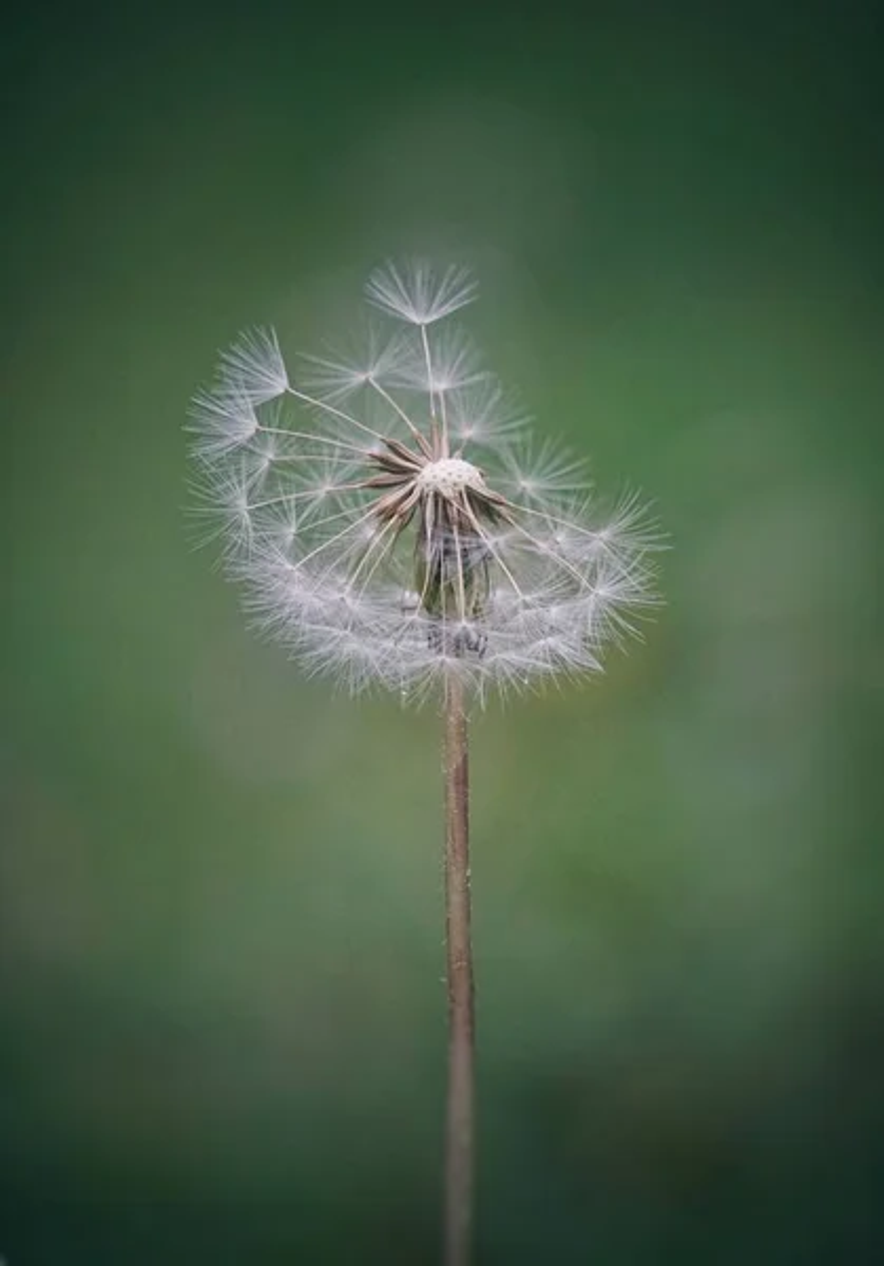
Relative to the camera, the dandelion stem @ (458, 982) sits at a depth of 17 cm.
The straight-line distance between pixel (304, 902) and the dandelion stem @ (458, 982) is 7 cm.
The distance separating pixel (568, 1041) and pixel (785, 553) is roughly 7 cm.
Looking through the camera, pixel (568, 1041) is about 22 cm away.
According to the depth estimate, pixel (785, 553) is 23 cm from the camera.
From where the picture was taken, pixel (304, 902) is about 23 cm away.
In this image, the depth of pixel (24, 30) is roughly 23 cm.
